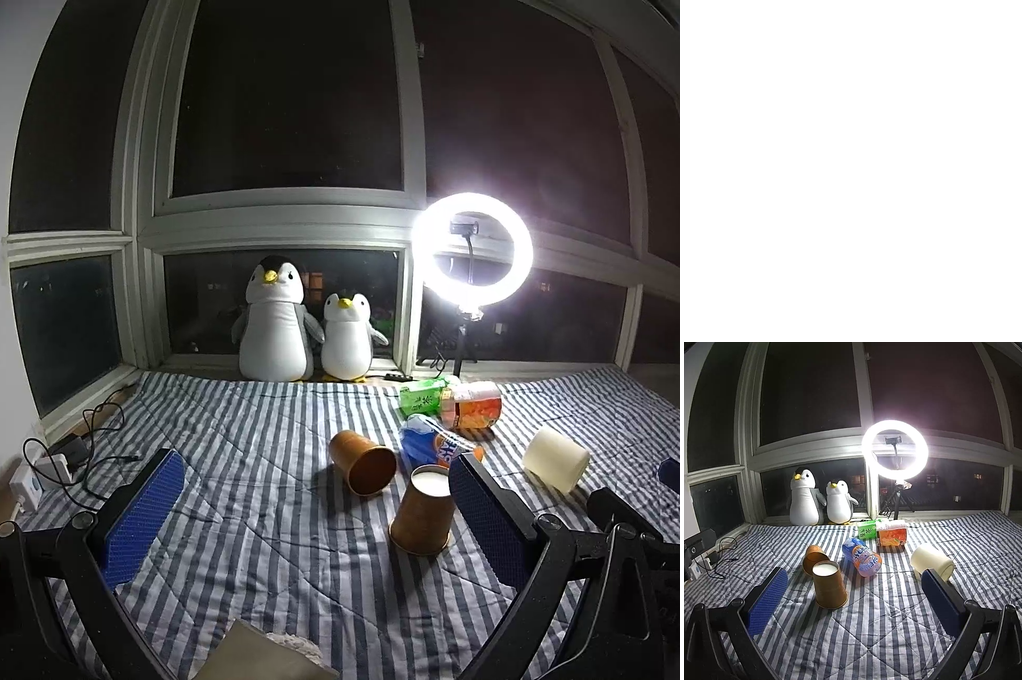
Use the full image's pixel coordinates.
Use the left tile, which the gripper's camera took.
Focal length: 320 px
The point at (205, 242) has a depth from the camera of 74.0 cm.
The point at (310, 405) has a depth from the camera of 63.3 cm.
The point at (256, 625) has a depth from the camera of 19.9 cm.
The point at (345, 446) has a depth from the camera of 41.8 cm.
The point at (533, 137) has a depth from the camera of 69.6 cm.
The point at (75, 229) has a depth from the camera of 52.6 cm.
